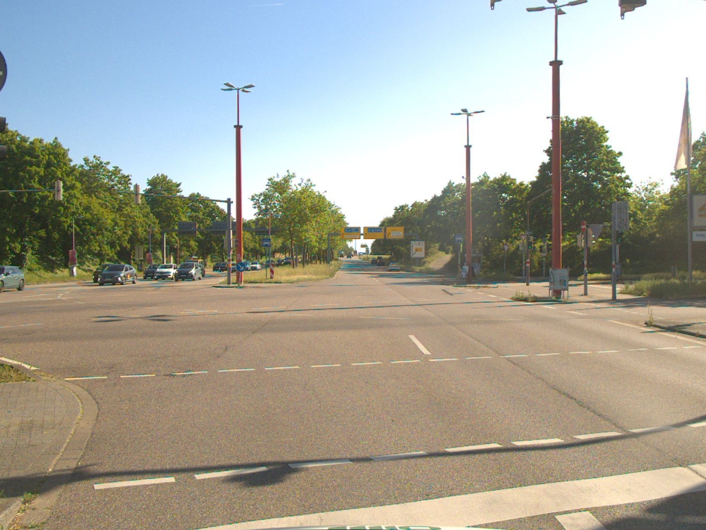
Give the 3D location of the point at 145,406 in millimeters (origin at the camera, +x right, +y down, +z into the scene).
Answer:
(-2275, 1479, 7810)

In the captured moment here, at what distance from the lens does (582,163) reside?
6448 centimetres

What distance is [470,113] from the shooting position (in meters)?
55.2

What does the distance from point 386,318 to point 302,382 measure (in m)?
10.3

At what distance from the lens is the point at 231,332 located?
15641 mm

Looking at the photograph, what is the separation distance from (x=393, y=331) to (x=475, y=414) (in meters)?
8.63

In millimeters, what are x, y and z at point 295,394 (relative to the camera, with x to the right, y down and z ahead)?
(-696, 1502, 8682)

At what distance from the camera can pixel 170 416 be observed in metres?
7.39

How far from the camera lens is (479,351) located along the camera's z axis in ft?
42.1

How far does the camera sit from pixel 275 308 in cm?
2383

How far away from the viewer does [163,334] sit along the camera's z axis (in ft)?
50.0

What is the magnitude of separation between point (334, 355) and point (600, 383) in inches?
172

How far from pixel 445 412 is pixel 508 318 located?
1276cm

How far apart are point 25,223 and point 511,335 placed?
61836mm

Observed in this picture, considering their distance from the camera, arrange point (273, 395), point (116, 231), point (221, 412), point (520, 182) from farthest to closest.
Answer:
point (116, 231), point (520, 182), point (273, 395), point (221, 412)

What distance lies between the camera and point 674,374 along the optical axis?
10.4 metres

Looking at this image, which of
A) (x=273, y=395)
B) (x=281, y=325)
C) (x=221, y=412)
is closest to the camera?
(x=221, y=412)

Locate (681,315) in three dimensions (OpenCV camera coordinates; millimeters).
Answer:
(9851, 1429, 21488)

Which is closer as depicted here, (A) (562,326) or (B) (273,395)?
(B) (273,395)

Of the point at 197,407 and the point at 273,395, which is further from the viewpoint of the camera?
the point at 273,395

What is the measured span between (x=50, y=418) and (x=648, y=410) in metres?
6.30

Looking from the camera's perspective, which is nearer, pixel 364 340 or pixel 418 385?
pixel 418 385

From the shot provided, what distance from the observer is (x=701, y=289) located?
3178cm
